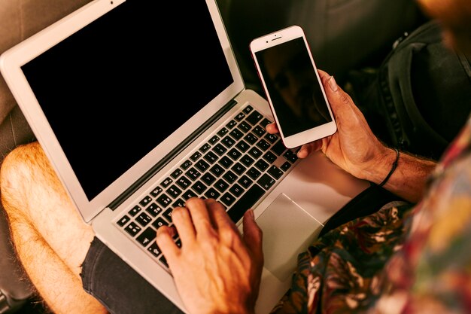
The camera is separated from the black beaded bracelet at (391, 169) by 88 centimetres.
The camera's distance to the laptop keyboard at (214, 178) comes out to 84 centimetres.
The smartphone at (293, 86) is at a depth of 85 centimetres.
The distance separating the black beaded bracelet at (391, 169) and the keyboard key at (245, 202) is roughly 21 centimetres.
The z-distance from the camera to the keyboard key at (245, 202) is 84 centimetres.
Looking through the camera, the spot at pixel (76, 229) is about 86 centimetres away.
